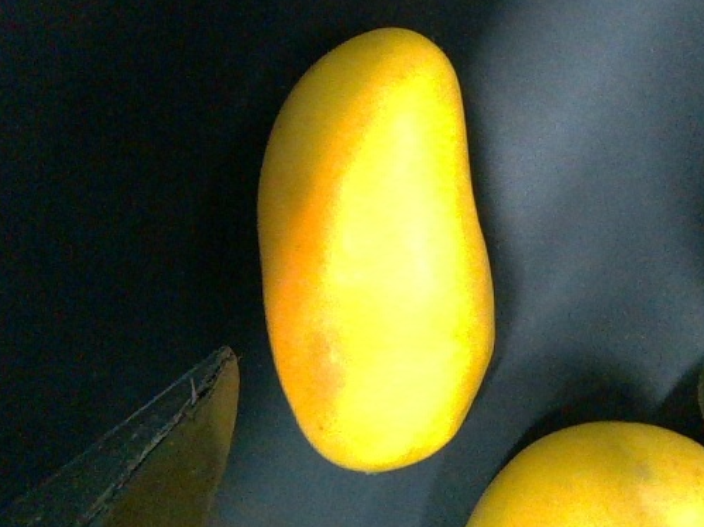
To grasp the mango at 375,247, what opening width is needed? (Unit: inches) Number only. 2.4
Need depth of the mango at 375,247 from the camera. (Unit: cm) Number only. 13.6
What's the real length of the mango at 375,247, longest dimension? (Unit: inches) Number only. 4.5
